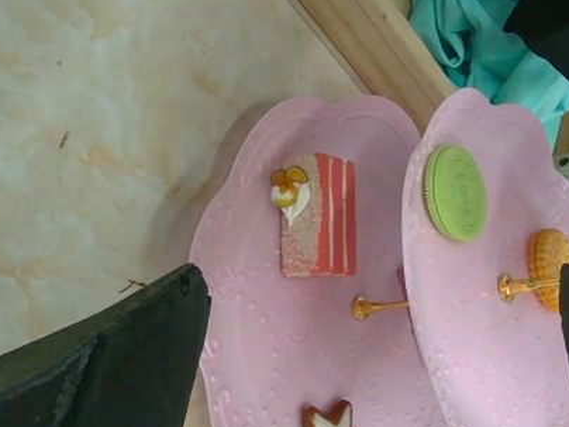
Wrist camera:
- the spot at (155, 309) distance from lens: 0.12 meters
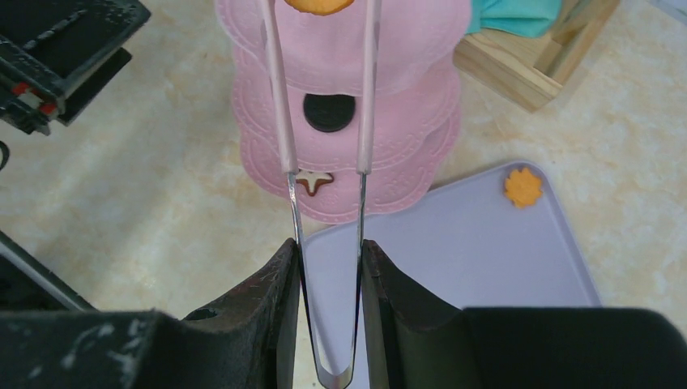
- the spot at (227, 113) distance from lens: 0.43 meters
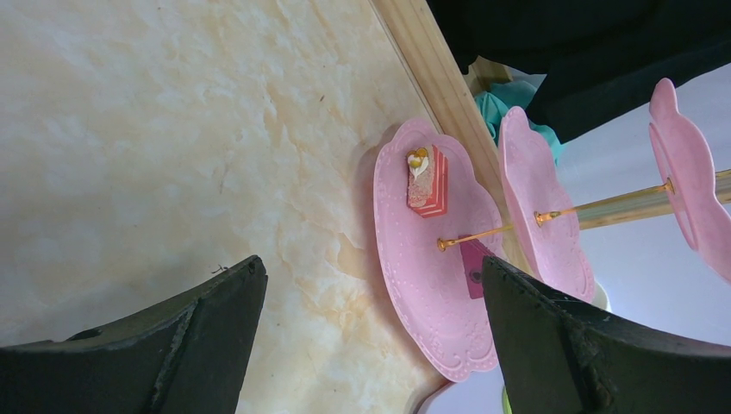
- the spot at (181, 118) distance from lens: 0.21 meters
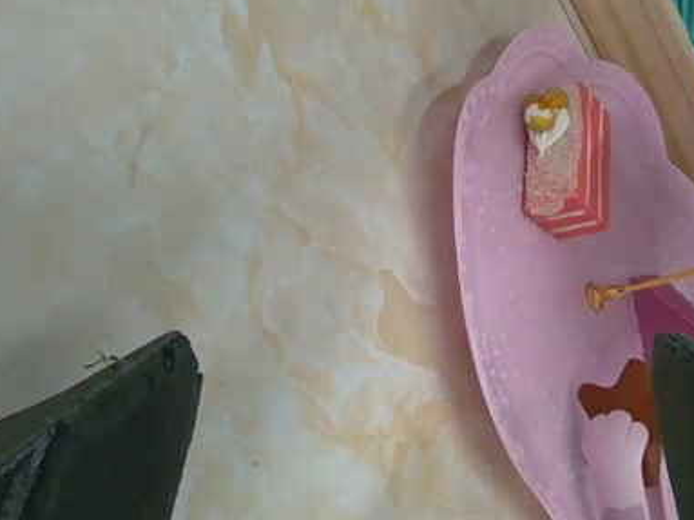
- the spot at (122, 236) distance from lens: 0.21 meters
